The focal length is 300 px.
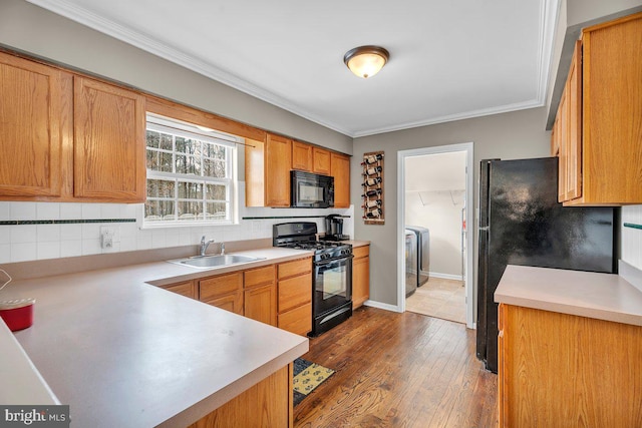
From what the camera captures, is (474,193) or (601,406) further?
(474,193)

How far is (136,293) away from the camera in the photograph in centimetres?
154

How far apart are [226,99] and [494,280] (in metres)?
2.66

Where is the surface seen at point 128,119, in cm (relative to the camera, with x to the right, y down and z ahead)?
(-129, -63, 201)

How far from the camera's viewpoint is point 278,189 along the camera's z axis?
3.20m

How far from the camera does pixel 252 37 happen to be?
6.49 feet

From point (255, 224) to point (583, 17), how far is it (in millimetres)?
2911

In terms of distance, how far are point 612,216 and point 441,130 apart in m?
1.99

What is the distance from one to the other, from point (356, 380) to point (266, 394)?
1.69 m

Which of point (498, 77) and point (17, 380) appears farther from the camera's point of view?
point (498, 77)

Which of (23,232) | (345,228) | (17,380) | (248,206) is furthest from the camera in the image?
(345,228)

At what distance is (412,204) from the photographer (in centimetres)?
605

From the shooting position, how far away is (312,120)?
11.7ft

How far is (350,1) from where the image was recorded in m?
1.64

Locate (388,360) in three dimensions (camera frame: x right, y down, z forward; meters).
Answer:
(0.60, 1.30, 2.65)

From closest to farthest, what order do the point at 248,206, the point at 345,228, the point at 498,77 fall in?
1. the point at 498,77
2. the point at 248,206
3. the point at 345,228

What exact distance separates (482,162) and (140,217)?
2.85 metres

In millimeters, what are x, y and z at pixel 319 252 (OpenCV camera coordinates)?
(-16, 405, 3186)

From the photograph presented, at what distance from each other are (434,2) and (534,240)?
5.73 ft

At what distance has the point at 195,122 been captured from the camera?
2.42m

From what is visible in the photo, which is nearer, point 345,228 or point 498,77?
point 498,77

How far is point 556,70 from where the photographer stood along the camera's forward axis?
1818 millimetres

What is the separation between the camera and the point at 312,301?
314 cm
